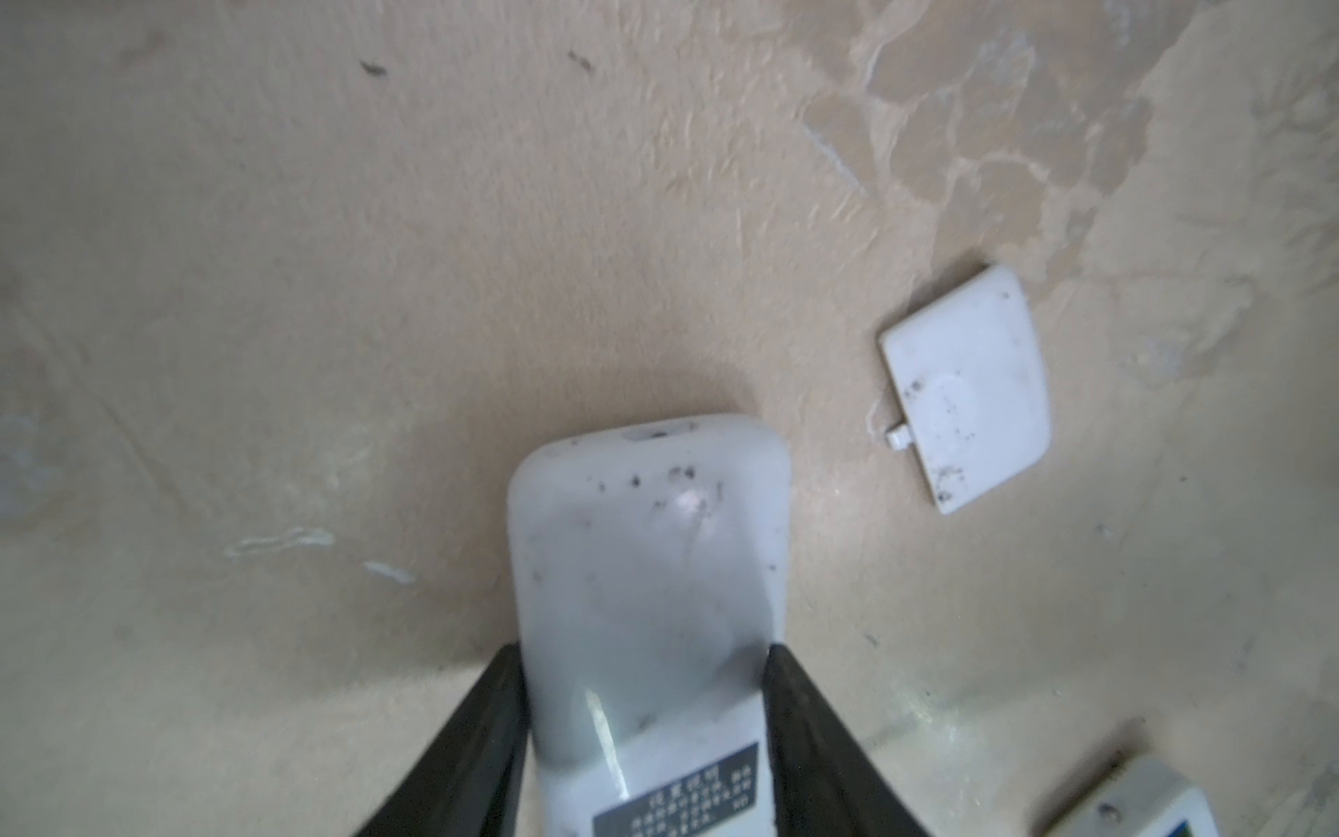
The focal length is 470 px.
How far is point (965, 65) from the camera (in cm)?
9.3
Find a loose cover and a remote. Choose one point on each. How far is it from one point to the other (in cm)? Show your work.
Loose cover: pixel (968, 395), depth ≈ 10.7 cm
Remote: pixel (644, 579), depth ≈ 8.2 cm
Offset in the image plane ≈ 8.0 cm
Depth offset = 10.7 − 8.2 = 2.5 cm
Distance = √(offset in the image plane² + depth offset²) = √(8.0² + 2.5²) = 8.4 cm
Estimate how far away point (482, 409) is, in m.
0.087
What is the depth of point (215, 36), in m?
0.066
